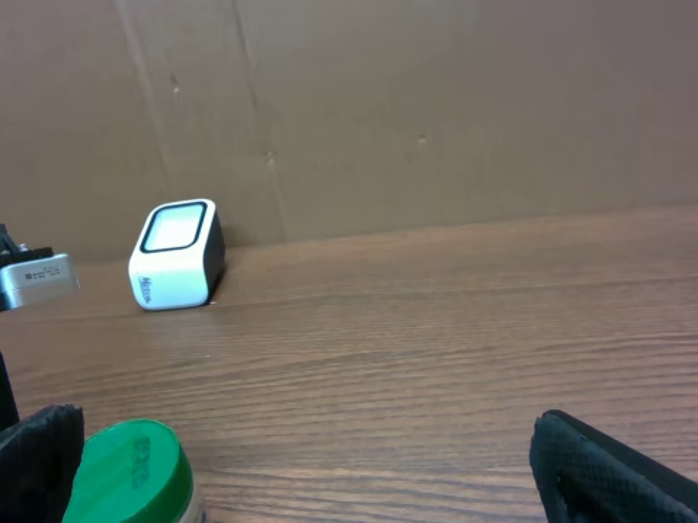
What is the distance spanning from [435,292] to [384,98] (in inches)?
9.46

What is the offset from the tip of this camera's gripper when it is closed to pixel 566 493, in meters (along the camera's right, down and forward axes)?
(0.047, 0.007, -0.008)

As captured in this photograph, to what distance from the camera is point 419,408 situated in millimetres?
344

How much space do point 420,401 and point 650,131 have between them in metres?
0.428

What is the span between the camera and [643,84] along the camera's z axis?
0.531 m

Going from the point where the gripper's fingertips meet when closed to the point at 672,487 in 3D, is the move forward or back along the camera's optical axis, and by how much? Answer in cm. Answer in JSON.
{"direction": "back", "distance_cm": 2.8}

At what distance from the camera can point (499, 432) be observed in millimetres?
317

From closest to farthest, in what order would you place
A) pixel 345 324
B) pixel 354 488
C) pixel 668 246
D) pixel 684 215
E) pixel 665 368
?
pixel 354 488, pixel 665 368, pixel 345 324, pixel 668 246, pixel 684 215

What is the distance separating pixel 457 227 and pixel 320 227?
17.8 centimetres

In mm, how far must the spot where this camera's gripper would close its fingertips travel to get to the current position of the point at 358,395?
278

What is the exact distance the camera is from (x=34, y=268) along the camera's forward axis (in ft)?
0.797

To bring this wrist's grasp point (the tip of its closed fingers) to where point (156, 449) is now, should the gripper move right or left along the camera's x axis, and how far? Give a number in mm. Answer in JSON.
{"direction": "left", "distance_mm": 83}

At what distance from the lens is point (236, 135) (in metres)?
0.592

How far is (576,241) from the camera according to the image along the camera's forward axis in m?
0.534

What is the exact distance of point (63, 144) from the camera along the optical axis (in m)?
0.618

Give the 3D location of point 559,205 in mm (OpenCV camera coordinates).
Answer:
(256, -69, 599)

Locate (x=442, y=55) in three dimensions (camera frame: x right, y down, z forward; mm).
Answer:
(103, -229, 532)

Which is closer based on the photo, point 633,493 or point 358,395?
point 633,493

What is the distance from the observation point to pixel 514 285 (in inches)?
18.58

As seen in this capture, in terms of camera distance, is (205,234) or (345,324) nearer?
(345,324)

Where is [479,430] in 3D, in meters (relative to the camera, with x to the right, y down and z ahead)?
(0.085, 0.112, 0.320)

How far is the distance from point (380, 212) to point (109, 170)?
379mm

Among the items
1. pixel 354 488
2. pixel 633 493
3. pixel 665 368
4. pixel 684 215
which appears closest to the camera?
pixel 633 493

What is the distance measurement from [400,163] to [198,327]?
1.021 ft

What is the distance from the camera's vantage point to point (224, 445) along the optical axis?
1.093ft

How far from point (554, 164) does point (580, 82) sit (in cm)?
9.3

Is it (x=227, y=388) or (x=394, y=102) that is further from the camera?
(x=394, y=102)
